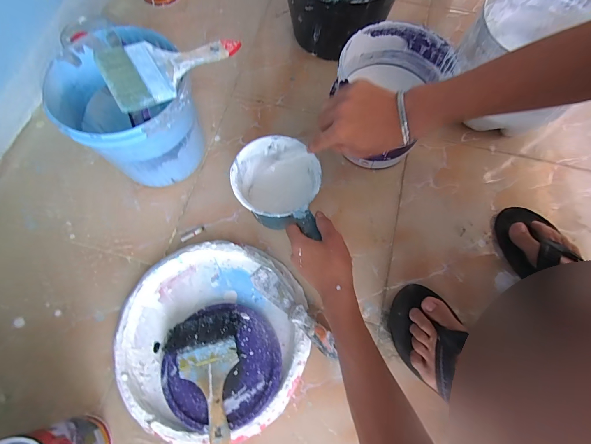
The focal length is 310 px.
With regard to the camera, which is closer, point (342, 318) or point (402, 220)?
point (342, 318)

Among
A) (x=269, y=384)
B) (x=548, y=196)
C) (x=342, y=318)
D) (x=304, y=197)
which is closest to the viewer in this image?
(x=342, y=318)

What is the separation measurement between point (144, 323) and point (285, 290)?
0.245 metres

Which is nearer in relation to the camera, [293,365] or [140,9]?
[293,365]

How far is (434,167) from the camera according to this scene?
2.087 feet

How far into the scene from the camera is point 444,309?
0.487 meters

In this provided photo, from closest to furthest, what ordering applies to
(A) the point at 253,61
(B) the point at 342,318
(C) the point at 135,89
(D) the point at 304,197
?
1. (B) the point at 342,318
2. (C) the point at 135,89
3. (D) the point at 304,197
4. (A) the point at 253,61

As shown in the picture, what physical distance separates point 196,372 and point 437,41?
2.155ft

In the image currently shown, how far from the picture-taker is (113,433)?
47.3cm

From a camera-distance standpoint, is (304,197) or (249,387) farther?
(304,197)

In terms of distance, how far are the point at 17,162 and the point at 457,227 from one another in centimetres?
88.6

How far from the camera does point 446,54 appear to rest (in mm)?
511

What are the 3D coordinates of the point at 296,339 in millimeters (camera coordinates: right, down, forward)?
(2, 191, 506)

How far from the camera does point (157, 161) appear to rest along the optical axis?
20.43 inches

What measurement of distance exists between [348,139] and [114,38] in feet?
1.407

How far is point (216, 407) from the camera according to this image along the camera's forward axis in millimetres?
453

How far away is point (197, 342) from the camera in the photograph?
0.490 metres

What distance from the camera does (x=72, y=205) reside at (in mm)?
603

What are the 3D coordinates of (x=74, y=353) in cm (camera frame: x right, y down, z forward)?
(-37.2, 22.2, 52.2)

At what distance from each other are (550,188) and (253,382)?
0.676 meters

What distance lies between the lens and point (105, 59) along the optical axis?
1.401ft

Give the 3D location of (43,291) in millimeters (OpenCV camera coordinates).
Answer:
(-446, 124, 549)

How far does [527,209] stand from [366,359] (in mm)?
484
